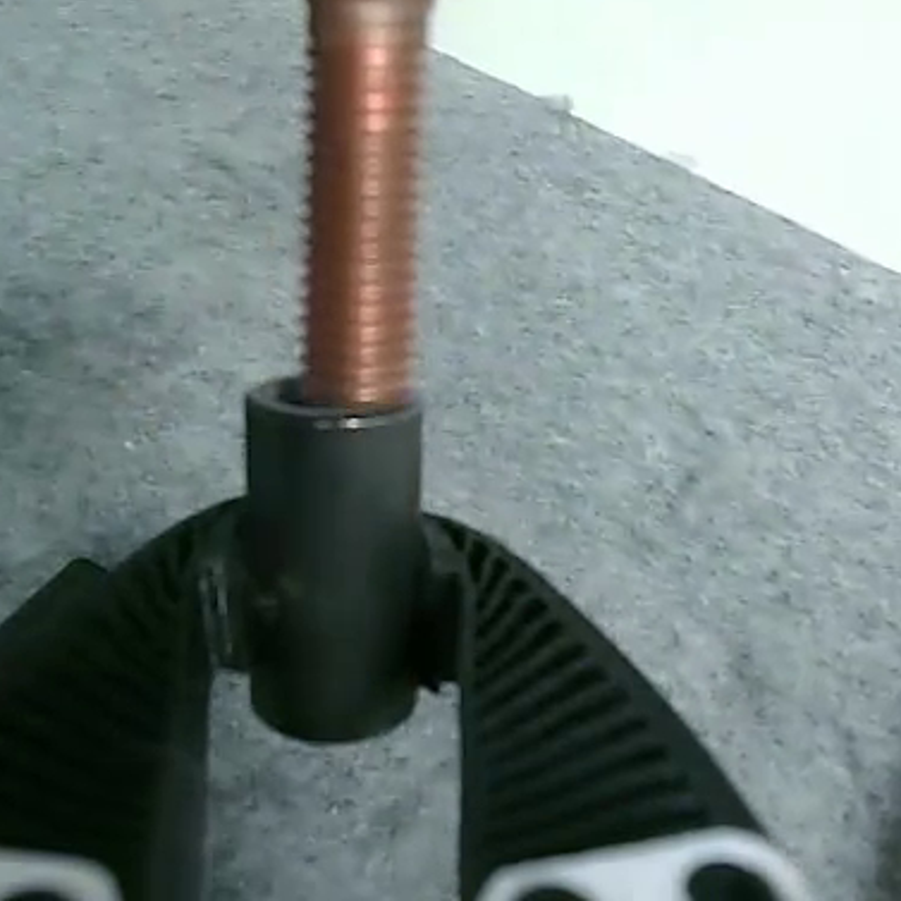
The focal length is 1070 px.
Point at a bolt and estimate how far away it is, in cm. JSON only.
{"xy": [366, 161], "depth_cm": 11.1}
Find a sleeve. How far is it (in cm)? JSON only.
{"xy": [331, 579], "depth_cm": 11.2}
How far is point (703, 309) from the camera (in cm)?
38.8
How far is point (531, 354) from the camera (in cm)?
34.6
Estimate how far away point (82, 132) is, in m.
0.396
